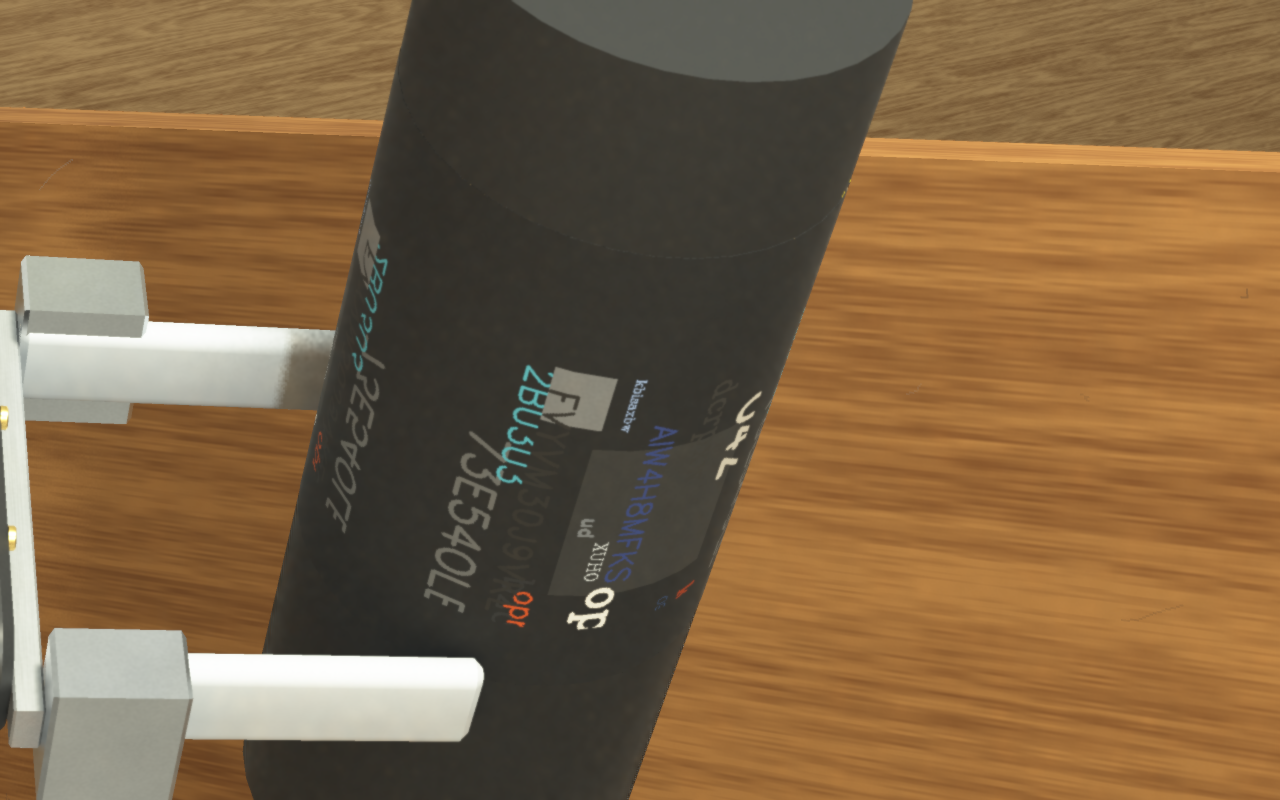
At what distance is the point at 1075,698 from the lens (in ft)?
2.929

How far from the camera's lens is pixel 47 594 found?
3.746ft

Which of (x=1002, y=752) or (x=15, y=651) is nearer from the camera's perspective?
(x=15, y=651)

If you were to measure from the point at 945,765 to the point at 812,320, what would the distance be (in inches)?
5.41

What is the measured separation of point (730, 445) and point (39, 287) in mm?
157

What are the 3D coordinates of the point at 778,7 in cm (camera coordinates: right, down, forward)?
(2.4, -6.9, 55.9)

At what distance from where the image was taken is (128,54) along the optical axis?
2685mm

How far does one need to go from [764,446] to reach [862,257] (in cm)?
7.2

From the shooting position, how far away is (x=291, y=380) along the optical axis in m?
0.690

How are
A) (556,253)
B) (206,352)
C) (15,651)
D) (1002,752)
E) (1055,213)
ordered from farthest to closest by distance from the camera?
(1002,752) > (1055,213) > (206,352) > (15,651) > (556,253)

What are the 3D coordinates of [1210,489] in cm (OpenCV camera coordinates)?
(15.3, 2.4, 84.7)

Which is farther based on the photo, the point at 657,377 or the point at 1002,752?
the point at 1002,752

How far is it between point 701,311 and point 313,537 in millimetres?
115

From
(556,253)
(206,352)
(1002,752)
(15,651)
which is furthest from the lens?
(1002,752)

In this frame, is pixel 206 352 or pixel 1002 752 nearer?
pixel 206 352

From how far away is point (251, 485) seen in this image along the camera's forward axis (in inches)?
41.83

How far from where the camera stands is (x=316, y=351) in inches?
26.99

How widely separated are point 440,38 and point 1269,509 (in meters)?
0.355

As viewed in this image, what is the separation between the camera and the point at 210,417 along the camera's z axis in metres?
1.064

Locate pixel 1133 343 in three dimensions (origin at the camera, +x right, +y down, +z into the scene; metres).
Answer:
(0.132, -0.015, 0.847)

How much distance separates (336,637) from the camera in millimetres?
650

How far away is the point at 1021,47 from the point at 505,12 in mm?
2570

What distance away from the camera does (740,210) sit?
1.842ft
